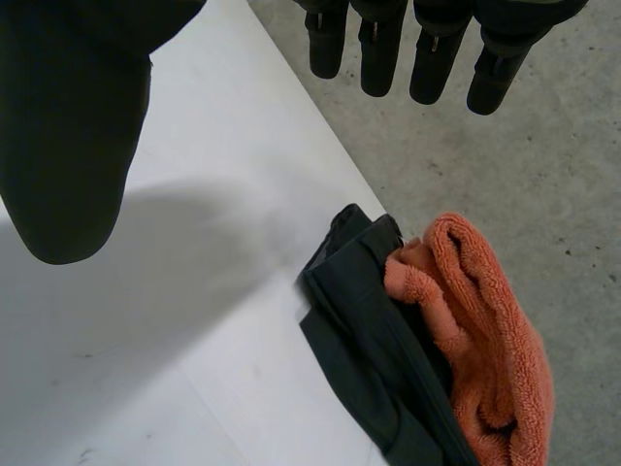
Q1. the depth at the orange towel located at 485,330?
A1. 10.2 inches

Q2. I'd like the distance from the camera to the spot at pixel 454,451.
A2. 10.3 inches

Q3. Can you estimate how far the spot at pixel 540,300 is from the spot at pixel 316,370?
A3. 21.1 inches

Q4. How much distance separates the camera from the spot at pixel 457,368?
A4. 11.1 inches

